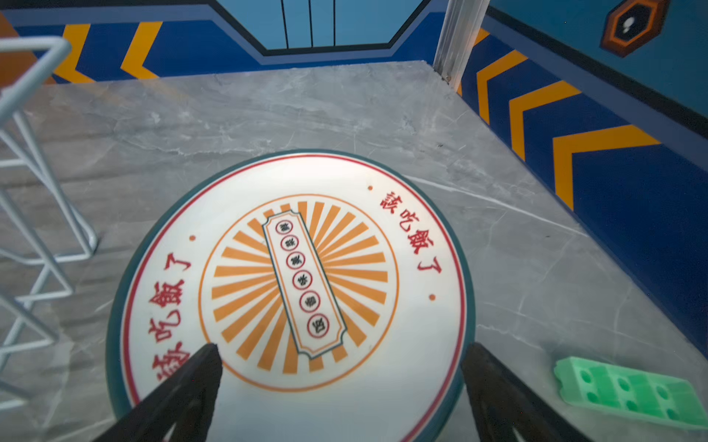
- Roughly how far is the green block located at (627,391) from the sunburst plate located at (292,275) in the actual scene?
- approx. 7.3 inches
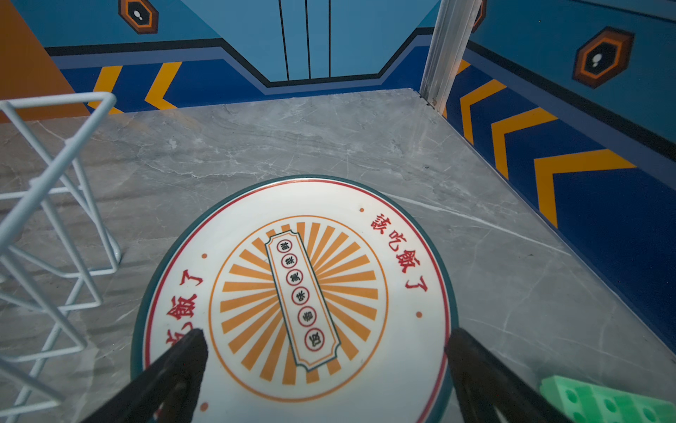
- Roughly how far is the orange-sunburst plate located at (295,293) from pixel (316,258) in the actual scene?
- approx. 1.1 inches
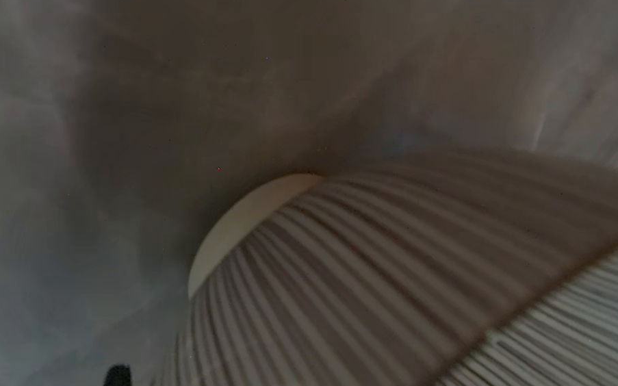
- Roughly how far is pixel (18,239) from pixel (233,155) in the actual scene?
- approx. 2.0 inches
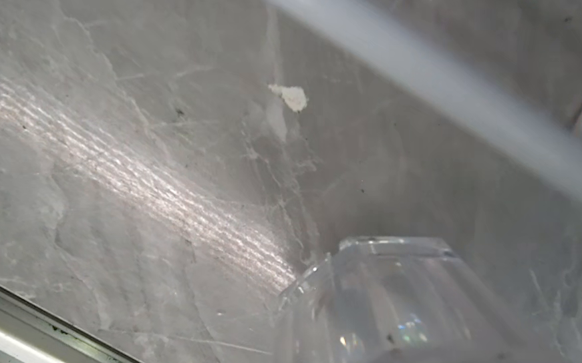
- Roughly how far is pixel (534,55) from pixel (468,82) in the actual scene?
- approx. 0.8 inches
